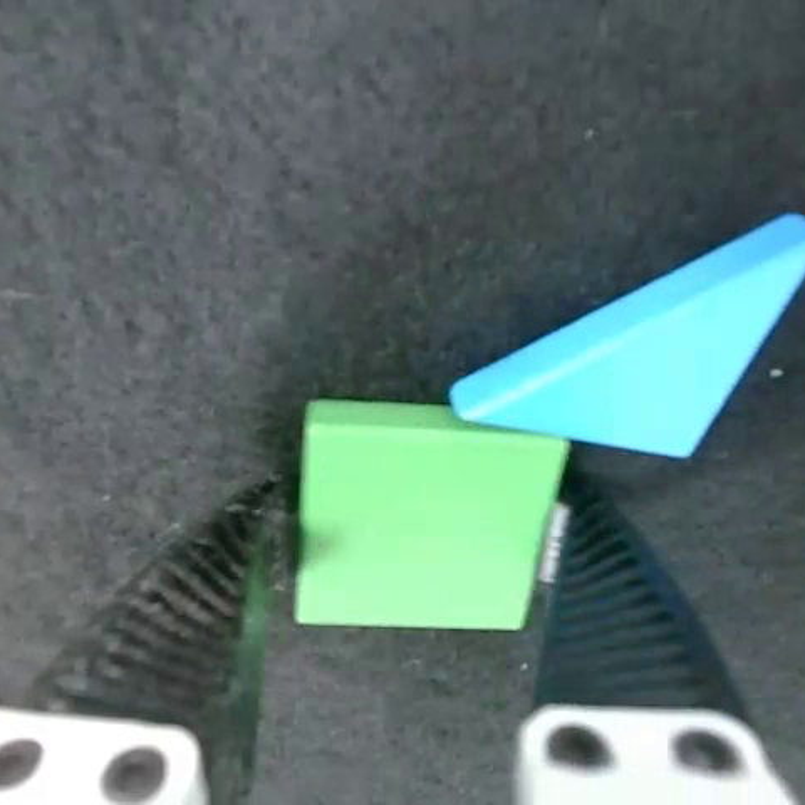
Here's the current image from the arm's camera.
need width of the green square
Round it.
4 centimetres

Please report the distance between the lens and the blue triangle. Round it.
11 centimetres

what's the real distance the green square at x=423, y=510 to the blue triangle at x=636, y=376
Round it.
4 centimetres

I want to know how far the green square is from the camera. Round it.
12 centimetres

